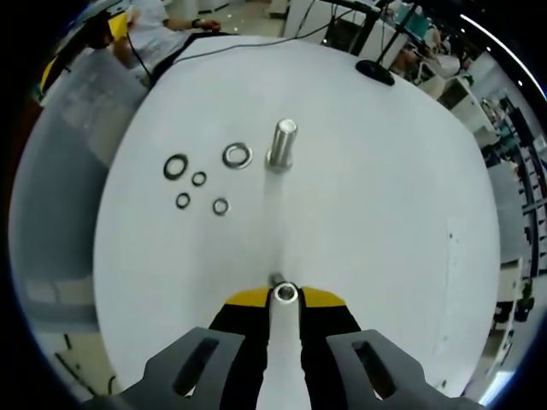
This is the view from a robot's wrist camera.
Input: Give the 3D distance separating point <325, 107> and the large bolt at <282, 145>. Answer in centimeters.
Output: 14.7 centimetres
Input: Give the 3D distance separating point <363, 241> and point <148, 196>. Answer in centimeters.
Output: 26.3 centimetres
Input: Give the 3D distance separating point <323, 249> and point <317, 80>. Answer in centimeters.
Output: 28.7 centimetres
